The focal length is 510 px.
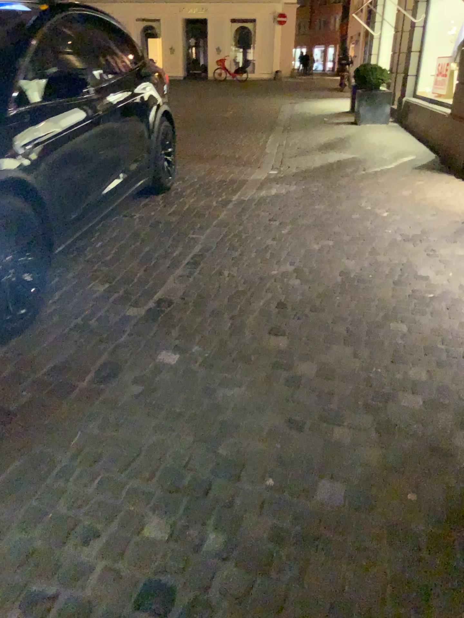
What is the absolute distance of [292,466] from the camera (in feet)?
6.04

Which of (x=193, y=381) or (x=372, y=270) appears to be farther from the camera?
(x=372, y=270)

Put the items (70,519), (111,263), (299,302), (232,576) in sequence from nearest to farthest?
(232,576) → (70,519) → (299,302) → (111,263)

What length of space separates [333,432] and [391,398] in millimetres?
365

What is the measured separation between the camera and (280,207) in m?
4.84

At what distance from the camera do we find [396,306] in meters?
3.01

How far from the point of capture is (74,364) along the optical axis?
7.89 feet

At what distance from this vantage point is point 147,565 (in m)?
1.48

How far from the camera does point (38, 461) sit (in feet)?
6.04

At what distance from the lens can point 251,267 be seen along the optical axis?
3.51 metres

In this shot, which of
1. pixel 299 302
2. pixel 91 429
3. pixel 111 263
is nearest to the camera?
pixel 91 429

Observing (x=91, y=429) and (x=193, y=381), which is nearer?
(x=91, y=429)

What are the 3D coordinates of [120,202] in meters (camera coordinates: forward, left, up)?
(4.54, 0.98, 0.88)

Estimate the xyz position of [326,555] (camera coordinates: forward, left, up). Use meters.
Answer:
(1.52, -0.28, -0.75)

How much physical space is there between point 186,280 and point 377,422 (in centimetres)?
164

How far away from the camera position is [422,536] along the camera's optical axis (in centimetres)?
158

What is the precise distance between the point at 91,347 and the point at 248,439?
3.28 ft

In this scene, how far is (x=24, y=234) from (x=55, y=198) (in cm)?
47

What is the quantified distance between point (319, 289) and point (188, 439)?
1567 mm

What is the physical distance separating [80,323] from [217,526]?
150 centimetres

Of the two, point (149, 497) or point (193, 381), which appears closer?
point (149, 497)

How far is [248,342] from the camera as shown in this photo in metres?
2.62

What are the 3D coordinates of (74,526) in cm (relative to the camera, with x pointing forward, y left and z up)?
(160, 49, -70)
